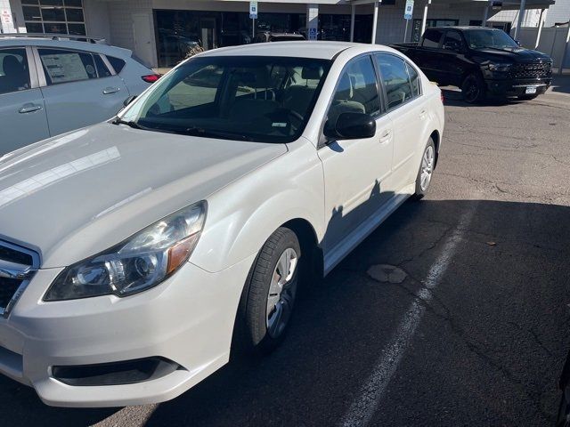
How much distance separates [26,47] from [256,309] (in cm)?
449

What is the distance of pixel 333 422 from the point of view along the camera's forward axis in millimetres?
2496

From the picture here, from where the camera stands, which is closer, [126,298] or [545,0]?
[126,298]

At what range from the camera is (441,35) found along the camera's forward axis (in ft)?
47.2

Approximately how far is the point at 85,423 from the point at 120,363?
594mm

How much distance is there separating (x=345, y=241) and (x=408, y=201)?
7.18 feet

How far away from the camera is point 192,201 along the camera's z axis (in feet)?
7.85

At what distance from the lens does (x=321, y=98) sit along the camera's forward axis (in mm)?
3342

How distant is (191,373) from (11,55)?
459 cm

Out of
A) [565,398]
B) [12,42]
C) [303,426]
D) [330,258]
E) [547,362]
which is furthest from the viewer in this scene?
[12,42]

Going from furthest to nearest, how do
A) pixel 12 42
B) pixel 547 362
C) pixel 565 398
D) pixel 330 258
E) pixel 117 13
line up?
pixel 117 13
pixel 12 42
pixel 330 258
pixel 547 362
pixel 565 398

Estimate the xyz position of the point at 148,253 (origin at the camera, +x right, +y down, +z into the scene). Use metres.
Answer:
(-0.61, 0.18, 2.18)

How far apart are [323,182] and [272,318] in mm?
924

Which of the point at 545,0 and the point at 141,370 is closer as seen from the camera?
the point at 141,370

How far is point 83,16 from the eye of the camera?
2325 cm

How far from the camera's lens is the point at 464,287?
3795mm

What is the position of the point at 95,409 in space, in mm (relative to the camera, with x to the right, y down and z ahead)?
(-1007, 1045, 2604)

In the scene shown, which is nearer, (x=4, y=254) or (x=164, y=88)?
(x=4, y=254)

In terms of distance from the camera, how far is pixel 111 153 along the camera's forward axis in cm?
309

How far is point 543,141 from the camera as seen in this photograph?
29.3 ft

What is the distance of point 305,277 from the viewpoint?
11.2 ft

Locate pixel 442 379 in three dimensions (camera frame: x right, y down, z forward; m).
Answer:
(0.90, 0.95, 2.79)

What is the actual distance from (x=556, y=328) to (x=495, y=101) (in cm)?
1185
